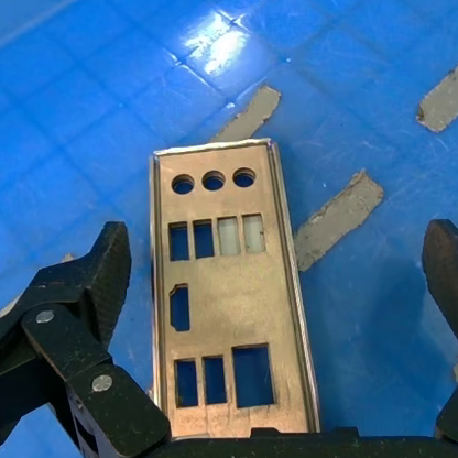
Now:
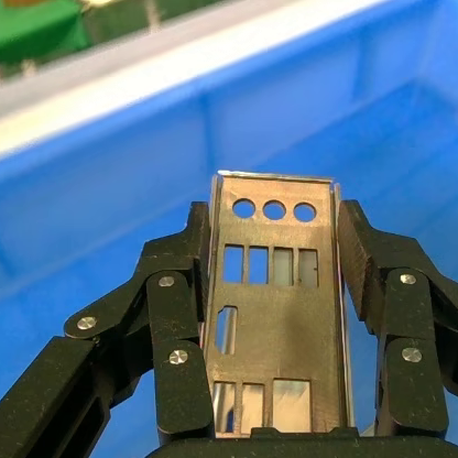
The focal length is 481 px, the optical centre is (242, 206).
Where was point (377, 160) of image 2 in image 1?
out of view
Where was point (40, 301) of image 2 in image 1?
out of view
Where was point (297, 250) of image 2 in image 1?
moved
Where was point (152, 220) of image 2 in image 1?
[69, 6]
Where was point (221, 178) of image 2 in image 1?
moved
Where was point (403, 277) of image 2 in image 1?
on the gripper
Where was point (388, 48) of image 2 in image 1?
out of view
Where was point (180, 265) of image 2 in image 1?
on the gripper
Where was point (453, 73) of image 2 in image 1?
out of view
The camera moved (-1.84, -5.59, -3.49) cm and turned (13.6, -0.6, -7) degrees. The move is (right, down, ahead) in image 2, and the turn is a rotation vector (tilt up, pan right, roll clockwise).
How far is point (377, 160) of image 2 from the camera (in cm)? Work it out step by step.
Same point in image 1: out of view, so can't triangulate
Depth by eye ≈ 31.3 cm
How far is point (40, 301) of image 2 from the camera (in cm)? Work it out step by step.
Same point in image 1: out of view, so can't triangulate
Depth by eye ≈ 24.2 cm
